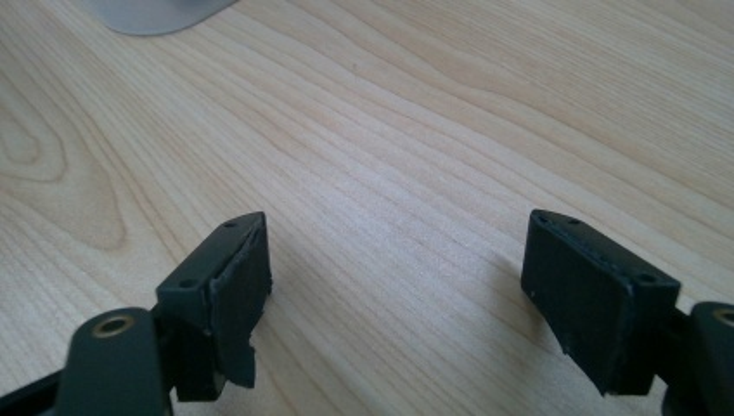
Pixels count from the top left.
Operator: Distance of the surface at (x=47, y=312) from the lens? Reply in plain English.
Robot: It's roughly 10.0 cm from the lens.
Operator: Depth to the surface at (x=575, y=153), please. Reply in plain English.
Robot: It's 12.8 cm away.
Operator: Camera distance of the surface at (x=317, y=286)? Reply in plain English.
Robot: Its depth is about 10.6 cm.
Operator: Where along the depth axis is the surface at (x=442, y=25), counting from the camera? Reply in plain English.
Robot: 16.2 cm.
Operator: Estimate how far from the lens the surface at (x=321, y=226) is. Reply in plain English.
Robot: 11.4 cm, roughly.
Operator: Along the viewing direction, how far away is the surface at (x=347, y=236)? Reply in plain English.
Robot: Approximately 11.3 cm.
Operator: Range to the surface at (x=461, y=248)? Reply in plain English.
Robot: That's 11.1 cm.
